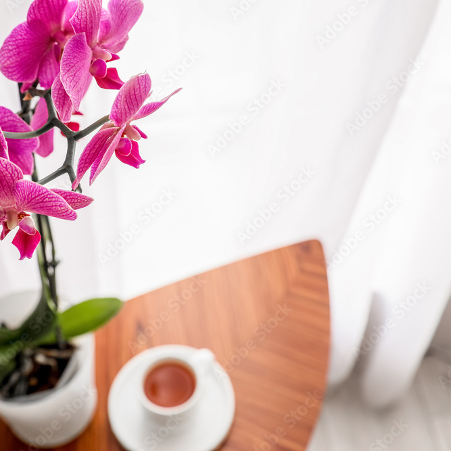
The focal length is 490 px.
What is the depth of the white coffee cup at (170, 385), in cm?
67.0
